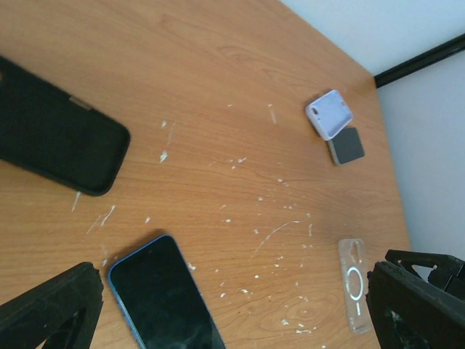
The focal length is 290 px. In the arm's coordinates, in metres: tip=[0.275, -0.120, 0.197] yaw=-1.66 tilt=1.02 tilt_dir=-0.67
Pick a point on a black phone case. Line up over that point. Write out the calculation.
Black phone case: at (57, 138)
Where the gripper would land: (79, 279)
Gap right in the image ~ -0.038 m
Gap up in the image ~ 0.111 m
Image right, in the arm's axes = (cos(yaw), sin(yaw)) = (cos(-1.66), sin(-1.66)) = (-0.089, -0.996)
Image up, in the arm's axes = (-sin(yaw), cos(yaw)) = (0.996, -0.089)
Move = gap right * image right + gap up * image up = -0.038 * (-0.089, -0.996) + 0.111 * (0.996, -0.089) = (0.114, 0.028) m
New position = tip + move = (0.275, -0.120) + (0.114, 0.028) = (0.389, -0.092) m
Length of the move = sqrt(0.114**2 + 0.028**2) = 0.117 m
Lined up already (within 0.02 m)? 0.117 >= 0.02, so no
